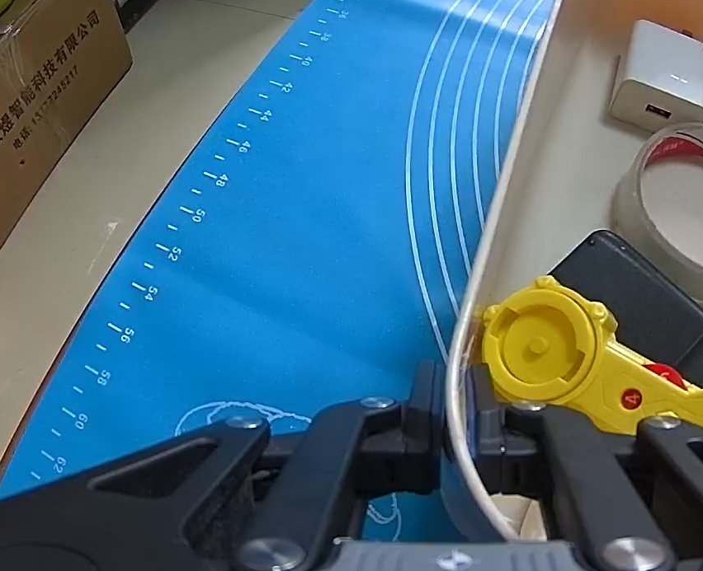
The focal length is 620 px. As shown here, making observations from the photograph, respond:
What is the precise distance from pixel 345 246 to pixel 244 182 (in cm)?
5.6

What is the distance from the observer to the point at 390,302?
24.2 centimetres

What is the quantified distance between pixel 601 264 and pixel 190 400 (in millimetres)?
161

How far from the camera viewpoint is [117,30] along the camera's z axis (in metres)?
0.844

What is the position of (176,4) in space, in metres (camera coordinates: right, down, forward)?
(-0.328, -0.485, 0.987)

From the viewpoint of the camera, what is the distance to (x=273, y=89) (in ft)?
0.956

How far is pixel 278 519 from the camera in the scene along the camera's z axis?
2.73 inches

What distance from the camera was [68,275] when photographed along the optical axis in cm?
76.7

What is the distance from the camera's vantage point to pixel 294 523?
68mm

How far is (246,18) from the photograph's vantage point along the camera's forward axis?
3.166ft

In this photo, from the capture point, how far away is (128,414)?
8.88 inches

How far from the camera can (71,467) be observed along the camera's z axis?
21.7cm

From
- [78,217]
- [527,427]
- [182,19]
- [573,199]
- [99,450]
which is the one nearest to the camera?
[527,427]

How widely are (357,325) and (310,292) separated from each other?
0.023m

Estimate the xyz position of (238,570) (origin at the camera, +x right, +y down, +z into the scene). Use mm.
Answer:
(-13, 31, 61)

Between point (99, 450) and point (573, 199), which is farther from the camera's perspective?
point (573, 199)

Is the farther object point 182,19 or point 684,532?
point 182,19

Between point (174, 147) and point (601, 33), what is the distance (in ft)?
2.265

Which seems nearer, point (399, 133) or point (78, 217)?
point (399, 133)

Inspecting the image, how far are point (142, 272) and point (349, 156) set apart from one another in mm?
104

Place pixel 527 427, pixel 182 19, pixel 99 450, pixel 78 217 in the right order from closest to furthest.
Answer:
pixel 527 427, pixel 99 450, pixel 78 217, pixel 182 19

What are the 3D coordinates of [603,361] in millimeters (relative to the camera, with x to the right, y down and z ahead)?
(78, 25, 181)
